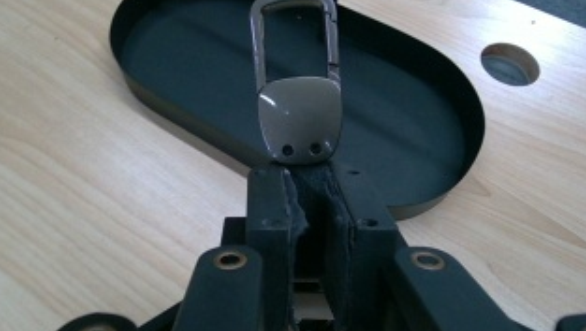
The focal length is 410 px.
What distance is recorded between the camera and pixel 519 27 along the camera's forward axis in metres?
0.385

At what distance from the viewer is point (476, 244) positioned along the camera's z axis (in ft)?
0.905

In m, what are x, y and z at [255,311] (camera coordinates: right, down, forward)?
(-0.006, 0.022, 0.060)

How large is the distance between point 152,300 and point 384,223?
0.668 ft

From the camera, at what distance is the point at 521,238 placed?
28.0 cm

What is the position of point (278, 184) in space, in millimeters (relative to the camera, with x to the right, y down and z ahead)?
(-4, 4, 97)

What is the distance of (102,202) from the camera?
0.882 ft

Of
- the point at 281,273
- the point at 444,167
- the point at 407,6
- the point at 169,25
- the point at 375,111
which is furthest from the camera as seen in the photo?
the point at 407,6

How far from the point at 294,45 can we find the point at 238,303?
0.314m

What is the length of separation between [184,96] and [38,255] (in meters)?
0.152

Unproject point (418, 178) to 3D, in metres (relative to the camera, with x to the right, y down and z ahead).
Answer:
(0.089, 0.009, 0.295)

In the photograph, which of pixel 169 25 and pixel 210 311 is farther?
pixel 169 25

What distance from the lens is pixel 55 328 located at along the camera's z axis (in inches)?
9.01

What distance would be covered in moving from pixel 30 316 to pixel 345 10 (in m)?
0.311

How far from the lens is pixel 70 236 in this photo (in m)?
0.256

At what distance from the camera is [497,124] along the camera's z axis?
327 millimetres

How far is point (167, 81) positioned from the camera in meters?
0.323

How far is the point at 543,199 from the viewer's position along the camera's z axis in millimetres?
297

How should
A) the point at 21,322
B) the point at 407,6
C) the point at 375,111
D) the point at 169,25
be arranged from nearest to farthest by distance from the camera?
the point at 21,322, the point at 375,111, the point at 169,25, the point at 407,6

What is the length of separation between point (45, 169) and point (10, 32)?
0.490 feet

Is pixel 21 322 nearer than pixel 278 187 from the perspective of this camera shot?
No

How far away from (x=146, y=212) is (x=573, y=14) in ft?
5.154

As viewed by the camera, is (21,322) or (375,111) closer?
(21,322)
